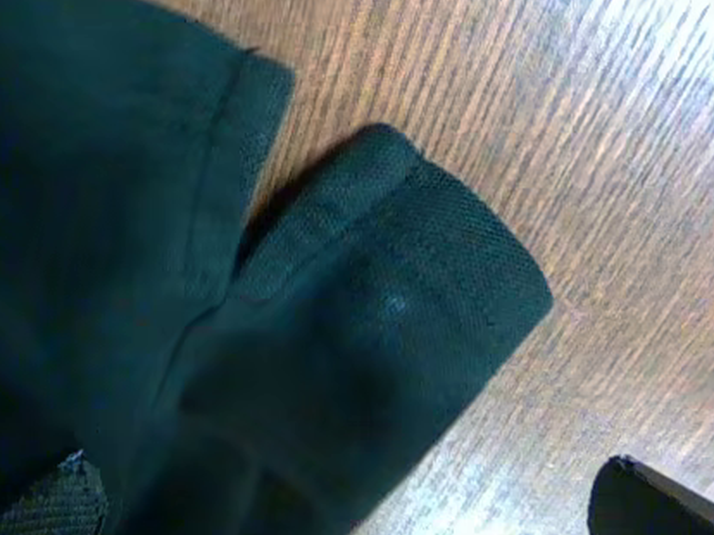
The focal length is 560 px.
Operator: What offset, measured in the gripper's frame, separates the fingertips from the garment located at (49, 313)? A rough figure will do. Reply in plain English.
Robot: Move the gripper 6 cm left, 2 cm up and 3 cm forward.
